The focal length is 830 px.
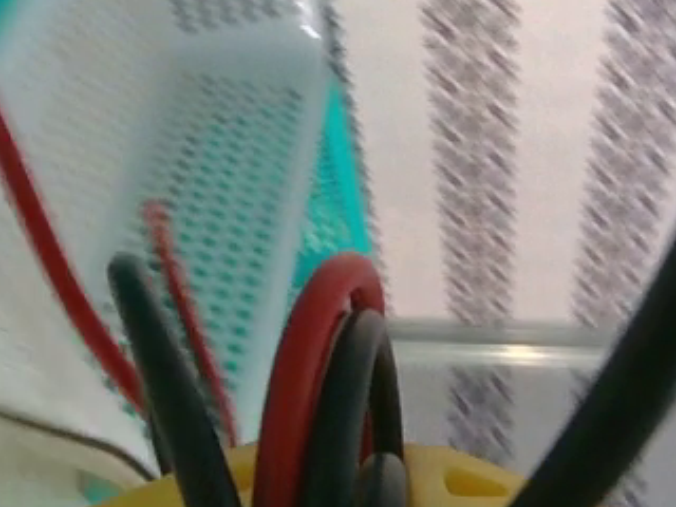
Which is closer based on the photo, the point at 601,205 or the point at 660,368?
the point at 660,368

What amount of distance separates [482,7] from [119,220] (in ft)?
1.007

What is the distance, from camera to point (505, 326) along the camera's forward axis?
0.951 m

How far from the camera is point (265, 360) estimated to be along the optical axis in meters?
0.433

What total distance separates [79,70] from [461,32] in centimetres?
30.6

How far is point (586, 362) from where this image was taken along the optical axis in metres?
0.933

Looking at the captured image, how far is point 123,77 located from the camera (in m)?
0.476

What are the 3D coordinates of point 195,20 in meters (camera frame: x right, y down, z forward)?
(-0.093, -0.152, 0.530)

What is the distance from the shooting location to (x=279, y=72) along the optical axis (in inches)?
21.40

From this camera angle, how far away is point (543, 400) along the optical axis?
0.930 m

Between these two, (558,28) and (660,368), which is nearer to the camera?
(660,368)

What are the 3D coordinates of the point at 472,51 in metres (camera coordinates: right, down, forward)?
(0.103, -0.156, 0.630)

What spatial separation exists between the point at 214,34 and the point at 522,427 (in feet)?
1.892

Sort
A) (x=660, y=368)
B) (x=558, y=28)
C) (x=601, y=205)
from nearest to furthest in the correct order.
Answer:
(x=660, y=368)
(x=558, y=28)
(x=601, y=205)

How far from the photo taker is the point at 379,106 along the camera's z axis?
27.21 inches

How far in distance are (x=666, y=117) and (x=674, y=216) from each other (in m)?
0.134

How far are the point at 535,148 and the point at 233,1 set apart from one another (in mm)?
312

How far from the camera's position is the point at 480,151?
723 mm

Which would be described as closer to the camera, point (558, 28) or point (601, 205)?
point (558, 28)

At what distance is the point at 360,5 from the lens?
1.987 feet

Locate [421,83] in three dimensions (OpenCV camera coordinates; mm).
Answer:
(68, -138, 664)

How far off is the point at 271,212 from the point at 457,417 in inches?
20.51

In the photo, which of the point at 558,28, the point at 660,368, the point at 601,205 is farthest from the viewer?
the point at 601,205
